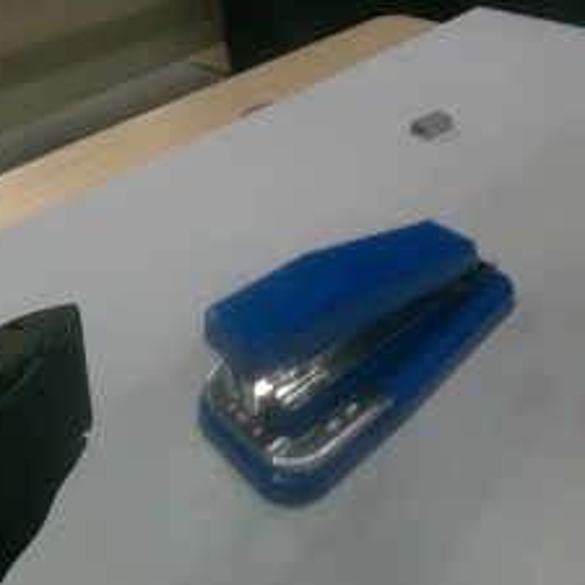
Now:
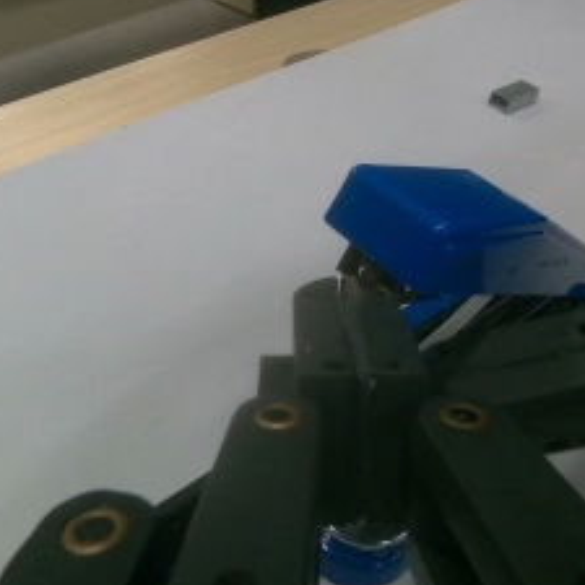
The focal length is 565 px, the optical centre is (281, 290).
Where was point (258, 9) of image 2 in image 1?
[232, 67]
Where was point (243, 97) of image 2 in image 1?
[201, 148]
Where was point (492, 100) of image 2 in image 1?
[413, 129]
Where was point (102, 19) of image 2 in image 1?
[89, 91]
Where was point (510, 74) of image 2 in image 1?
[431, 106]
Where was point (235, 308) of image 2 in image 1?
[195, 316]
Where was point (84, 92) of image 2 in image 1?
[68, 157]
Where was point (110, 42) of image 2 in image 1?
[98, 112]
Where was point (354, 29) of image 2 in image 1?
[302, 82]
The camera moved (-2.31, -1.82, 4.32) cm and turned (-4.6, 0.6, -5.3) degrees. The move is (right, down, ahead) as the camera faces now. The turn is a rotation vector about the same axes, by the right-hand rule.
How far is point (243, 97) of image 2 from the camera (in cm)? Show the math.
Match in image 1: (201, 148)
Lens distortion: small
Without the rotation = (201, 148) rotated by (4.6, -0.6, 5.3) degrees = (209, 91)
Disparity in x = 209 - 243 = -34 px
Pixels from centre = 209 - 281 = -72 px
Depth = (focal length · move right - pixels from centre · move ahead) / disparity = (565 · (-2.31) - (-72) · 4.32) / (-34) = (-1305.15 - (-311.04)) / (-34) = -994.11 / (-34) = 29.2 cm
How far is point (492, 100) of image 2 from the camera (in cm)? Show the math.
Match in image 1: (413, 129)
Lens distortion: small
Without the rotation = (413, 129) rotated by (4.6, -0.6, 5.3) degrees = (427, 92)
Disparity in x = 427 - 492 = -65 px
Pixels from centre = 427 - 281 = 146 px
Depth = (focal length · move right - pixels from centre · move ahead) / disparity = (565 · (-2.31) - 146 · 4.32) / (-65) = (-1305.15 - 630.72) / (-65) = -1935.87 / (-65) = 29.8 cm
